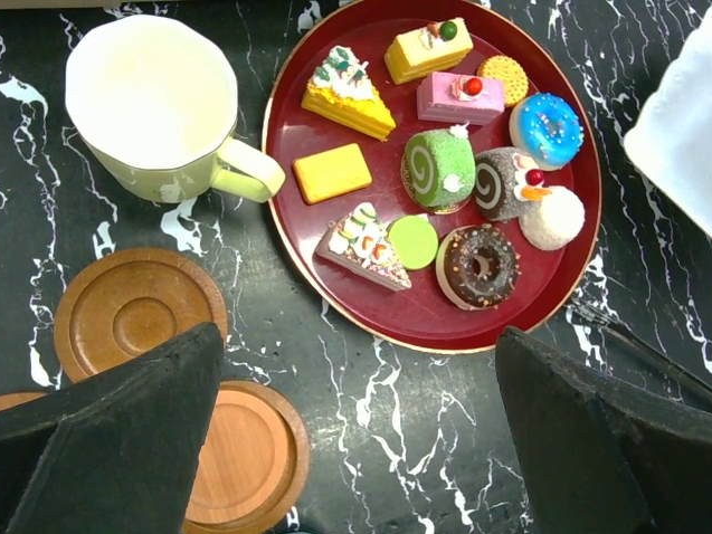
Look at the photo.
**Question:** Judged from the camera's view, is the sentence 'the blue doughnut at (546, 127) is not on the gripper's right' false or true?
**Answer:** False

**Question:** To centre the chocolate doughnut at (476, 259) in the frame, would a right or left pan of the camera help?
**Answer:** Right

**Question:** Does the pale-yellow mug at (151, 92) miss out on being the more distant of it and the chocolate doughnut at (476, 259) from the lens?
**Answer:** Yes

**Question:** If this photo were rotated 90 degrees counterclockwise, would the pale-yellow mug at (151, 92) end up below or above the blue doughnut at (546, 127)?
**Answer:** Below

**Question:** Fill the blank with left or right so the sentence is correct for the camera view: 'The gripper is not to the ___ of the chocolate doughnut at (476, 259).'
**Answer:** Right

